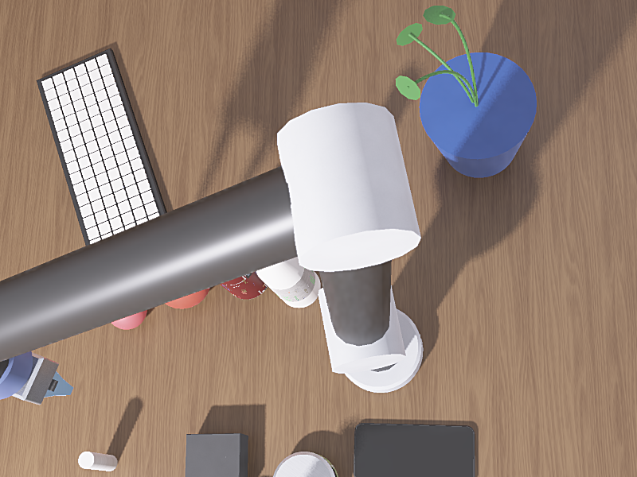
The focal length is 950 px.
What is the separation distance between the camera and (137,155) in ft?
4.692

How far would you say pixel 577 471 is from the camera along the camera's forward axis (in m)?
1.209

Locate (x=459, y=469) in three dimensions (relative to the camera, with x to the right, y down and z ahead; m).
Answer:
(0.181, 0.299, 1.228)

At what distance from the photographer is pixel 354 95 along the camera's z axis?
141.0 cm

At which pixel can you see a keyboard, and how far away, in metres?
[100,147], 1.445 metres

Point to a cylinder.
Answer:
(97, 461)

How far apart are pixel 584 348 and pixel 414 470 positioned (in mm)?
275

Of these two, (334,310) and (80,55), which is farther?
(80,55)

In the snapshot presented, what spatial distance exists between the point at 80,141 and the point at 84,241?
16.0cm

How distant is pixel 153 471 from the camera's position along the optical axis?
1310 mm

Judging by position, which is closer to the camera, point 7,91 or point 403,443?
point 403,443

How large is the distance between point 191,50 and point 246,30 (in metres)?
0.091

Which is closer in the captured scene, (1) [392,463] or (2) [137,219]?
(1) [392,463]

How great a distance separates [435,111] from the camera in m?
1.234

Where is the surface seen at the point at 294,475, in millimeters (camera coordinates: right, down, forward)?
(-32, 308, 1238)

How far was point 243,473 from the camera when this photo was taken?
1.263 meters

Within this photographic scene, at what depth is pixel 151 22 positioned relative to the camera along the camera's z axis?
1510 millimetres

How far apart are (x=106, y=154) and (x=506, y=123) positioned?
0.605 metres

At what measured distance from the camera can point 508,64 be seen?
48.55 inches
